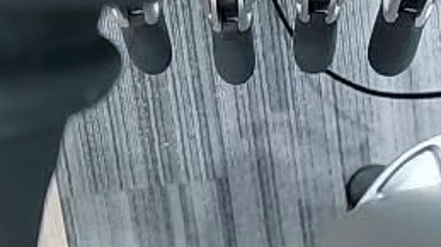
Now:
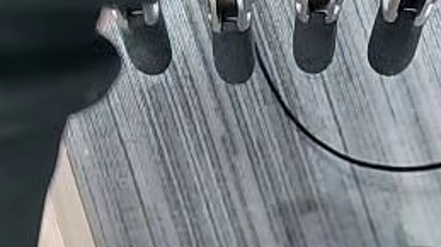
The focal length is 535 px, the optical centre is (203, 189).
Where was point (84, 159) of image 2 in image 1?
hidden
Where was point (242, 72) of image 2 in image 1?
on the gripper
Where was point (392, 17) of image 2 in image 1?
on the gripper
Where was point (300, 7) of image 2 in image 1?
on the gripper
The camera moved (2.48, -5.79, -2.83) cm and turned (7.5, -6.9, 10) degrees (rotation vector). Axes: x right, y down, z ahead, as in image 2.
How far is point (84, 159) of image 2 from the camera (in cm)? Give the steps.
Same point in image 1: hidden, so can't triangulate
Depth by eye ≈ 70.8 cm
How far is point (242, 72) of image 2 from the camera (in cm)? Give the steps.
Same point in image 1: it moves with the camera, so can't triangulate
Depth by eye ≈ 21.8 cm
